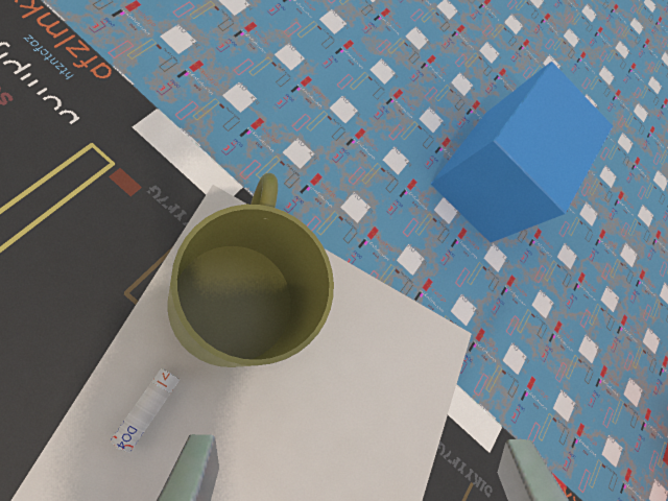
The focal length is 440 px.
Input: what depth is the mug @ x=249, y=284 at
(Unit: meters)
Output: 0.33 m
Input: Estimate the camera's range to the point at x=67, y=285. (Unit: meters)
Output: 0.29 m
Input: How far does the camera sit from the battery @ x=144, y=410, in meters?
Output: 0.27 m
